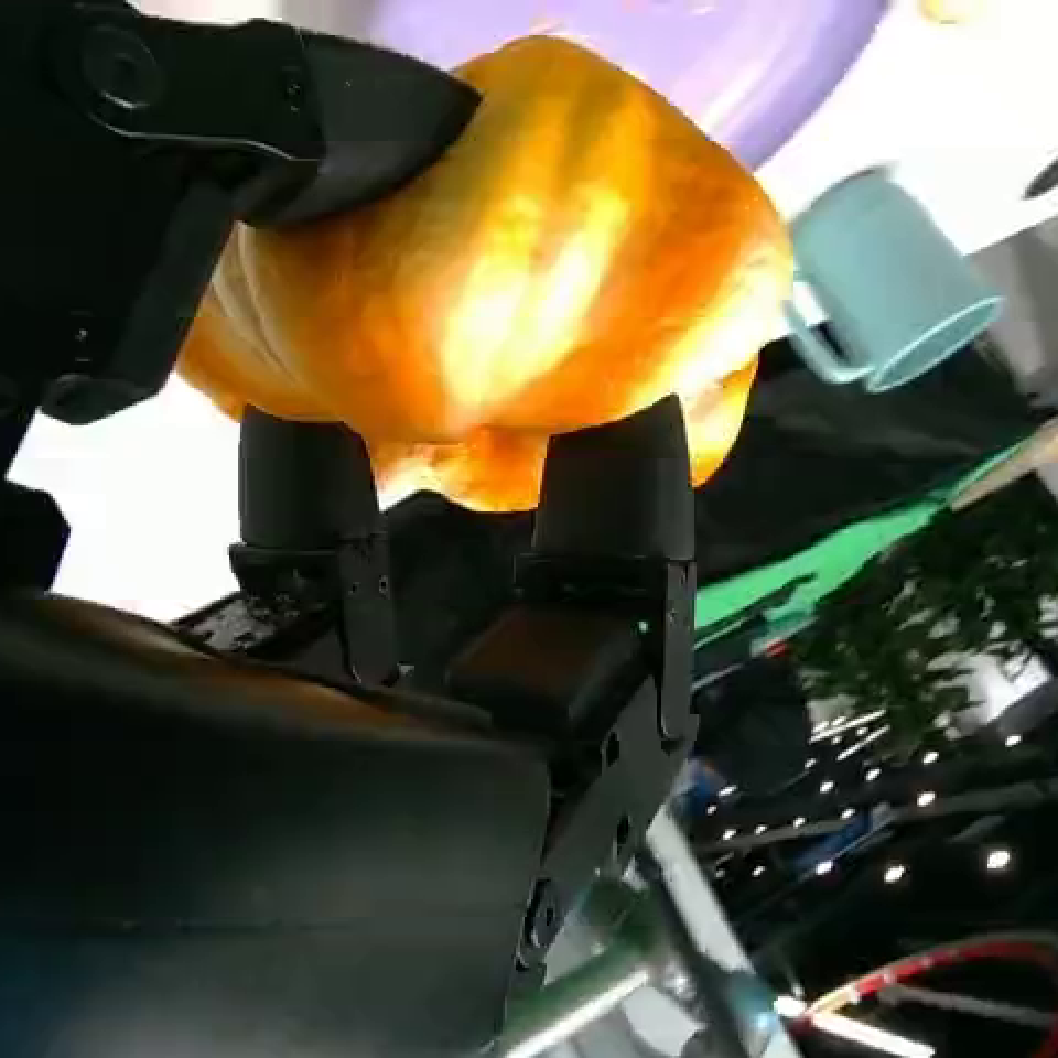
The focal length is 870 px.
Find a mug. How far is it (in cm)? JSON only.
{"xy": [904, 303], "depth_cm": 43.3}
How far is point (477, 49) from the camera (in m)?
0.247
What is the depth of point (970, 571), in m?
3.242
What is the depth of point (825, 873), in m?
4.342
